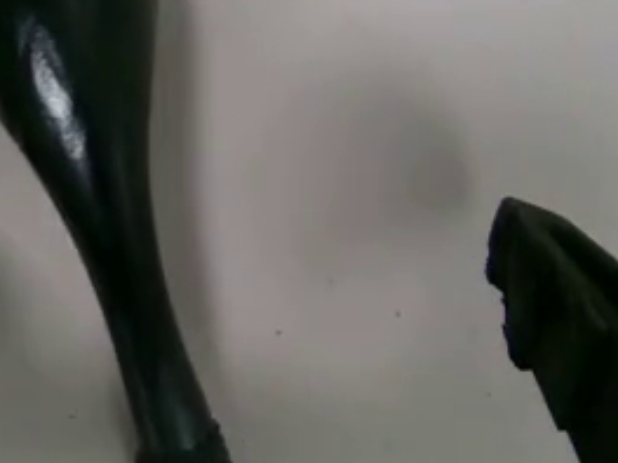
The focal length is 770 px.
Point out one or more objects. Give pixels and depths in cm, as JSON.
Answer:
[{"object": "black spoon", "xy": [81, 97], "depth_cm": 10.2}]

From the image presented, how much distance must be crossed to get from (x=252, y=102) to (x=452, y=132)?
0.036 meters

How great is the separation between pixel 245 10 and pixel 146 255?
0.165 feet

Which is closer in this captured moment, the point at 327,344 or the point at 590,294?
the point at 590,294

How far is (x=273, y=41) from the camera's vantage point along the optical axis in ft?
0.444

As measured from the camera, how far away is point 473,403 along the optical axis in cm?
14.8

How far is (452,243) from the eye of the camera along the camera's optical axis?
0.476 ft

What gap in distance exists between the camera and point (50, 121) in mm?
101

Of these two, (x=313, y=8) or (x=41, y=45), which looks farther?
(x=313, y=8)

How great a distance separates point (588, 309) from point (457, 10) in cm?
6.4

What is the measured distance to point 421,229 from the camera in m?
0.143

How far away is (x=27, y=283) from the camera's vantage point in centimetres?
12.7

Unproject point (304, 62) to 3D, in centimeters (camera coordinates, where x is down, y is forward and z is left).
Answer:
(-3.0, 13.7, 0.1)

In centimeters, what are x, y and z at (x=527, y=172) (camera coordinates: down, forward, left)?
(-1.1, 14.8, -3.8)

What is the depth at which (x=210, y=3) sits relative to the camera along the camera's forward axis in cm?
13.2

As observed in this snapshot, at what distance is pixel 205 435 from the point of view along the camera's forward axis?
0.117 metres
